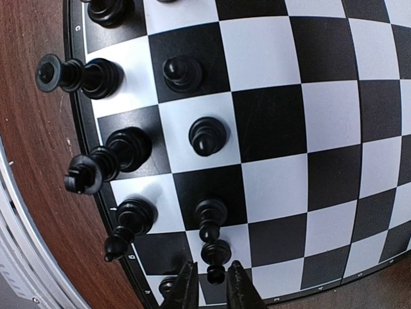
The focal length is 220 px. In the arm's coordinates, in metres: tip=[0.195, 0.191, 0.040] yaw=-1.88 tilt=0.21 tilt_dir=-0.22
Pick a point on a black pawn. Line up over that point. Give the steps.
Black pawn: at (215, 254)
Spot straight below the gripper: (212, 269)
Gap right in the image ~ 0.002 m
Gap up in the image ~ 0.003 m
Image right, in the arm's axes = (cos(yaw), sin(yaw)) = (cos(-1.88), sin(-1.88)) = (-0.304, -0.953)
Image up, in the arm's axes = (-sin(yaw), cos(yaw)) = (0.953, -0.304)
Move = gap right * image right + gap up * image up = 0.002 * (-0.304, -0.953) + 0.003 * (0.953, -0.304) = (0.002, -0.003) m
Target = tip + move = (0.195, 0.191) + (0.002, -0.003) = (0.197, 0.188) m
Length of the move = sqrt(0.002**2 + (-0.003)**2) = 0.004 m
Lined up already (within 0.02 m)? 0.004 < 0.02, so yes
